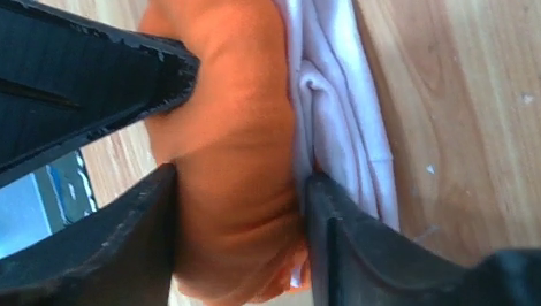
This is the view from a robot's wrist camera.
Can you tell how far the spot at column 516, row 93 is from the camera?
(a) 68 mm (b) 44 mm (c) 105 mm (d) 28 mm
c
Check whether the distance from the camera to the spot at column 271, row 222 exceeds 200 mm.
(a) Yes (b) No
b
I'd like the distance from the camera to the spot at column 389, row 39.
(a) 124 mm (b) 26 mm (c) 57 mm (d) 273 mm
a
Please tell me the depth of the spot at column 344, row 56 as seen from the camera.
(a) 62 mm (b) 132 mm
b
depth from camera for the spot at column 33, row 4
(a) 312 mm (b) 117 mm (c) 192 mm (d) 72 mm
b
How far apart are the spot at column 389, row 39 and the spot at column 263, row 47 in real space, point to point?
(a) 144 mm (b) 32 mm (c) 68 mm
b
